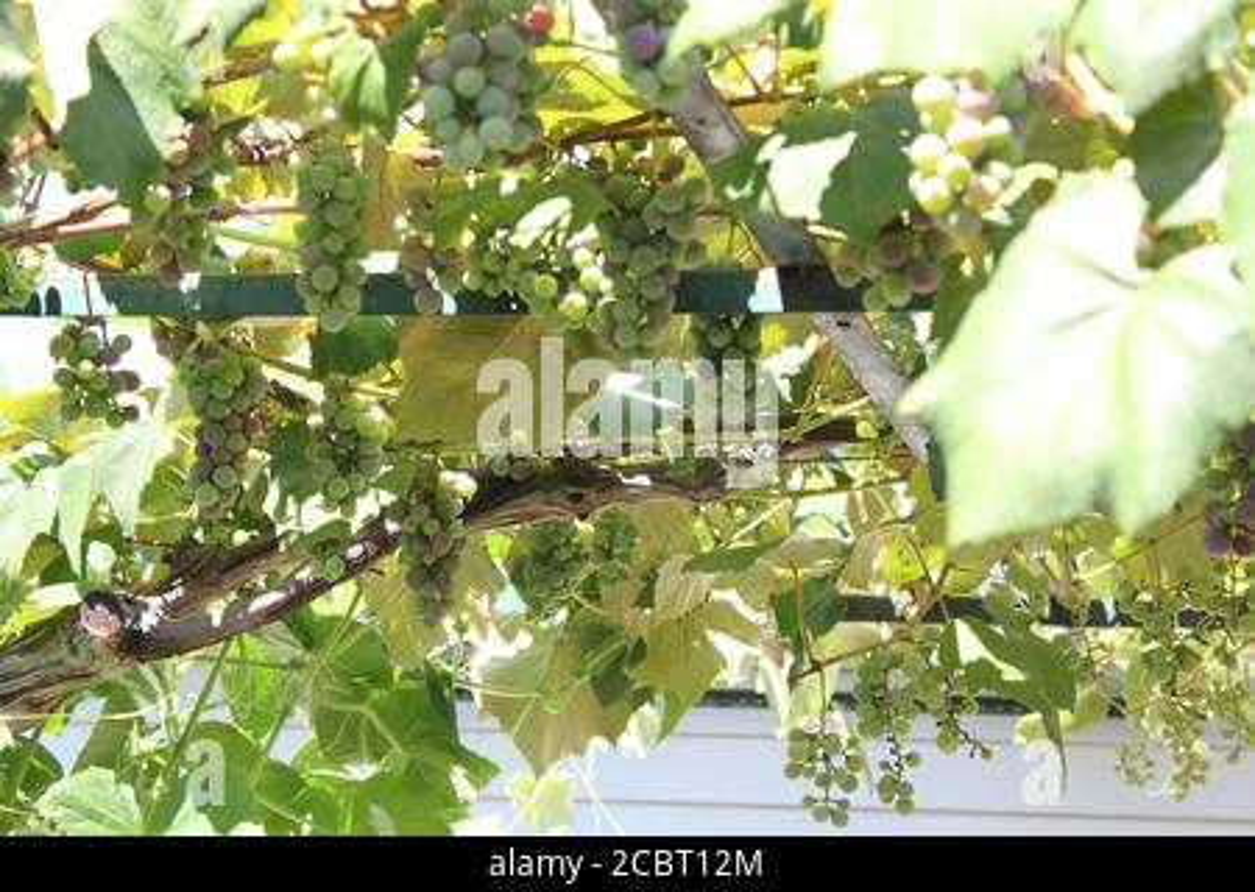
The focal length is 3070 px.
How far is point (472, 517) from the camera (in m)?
2.37
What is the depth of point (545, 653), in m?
2.88
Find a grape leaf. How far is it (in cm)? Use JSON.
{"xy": [461, 369], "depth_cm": 211.8}
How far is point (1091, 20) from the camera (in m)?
1.46
